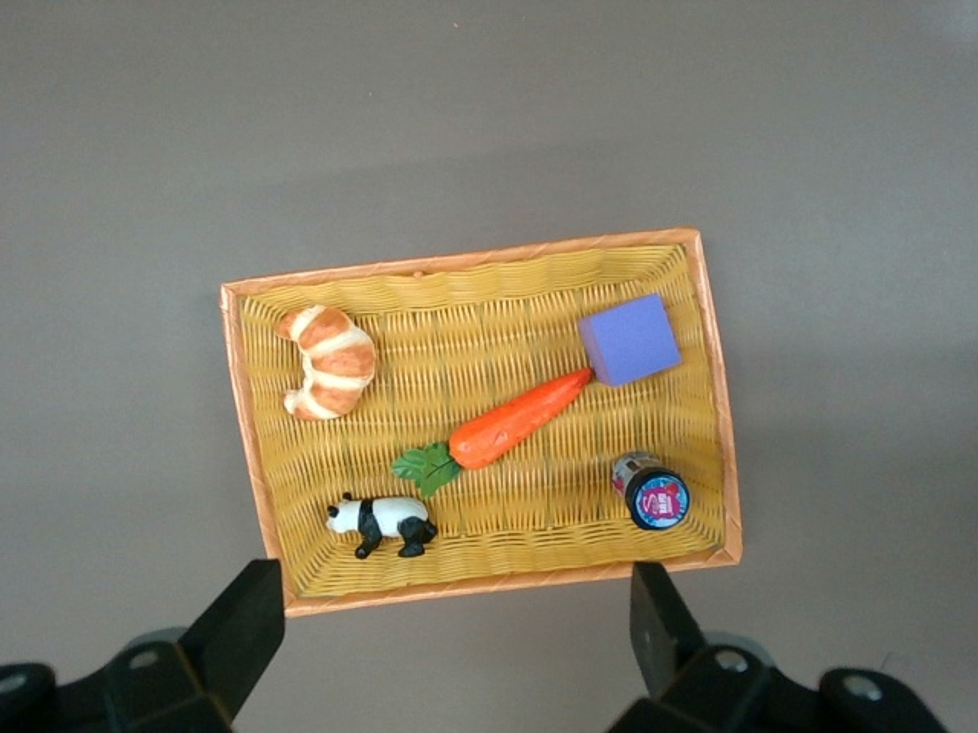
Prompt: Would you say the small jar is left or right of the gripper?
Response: right

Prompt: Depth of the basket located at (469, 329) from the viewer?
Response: 54.2 centimeters

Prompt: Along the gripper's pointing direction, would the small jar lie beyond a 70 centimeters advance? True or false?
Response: false

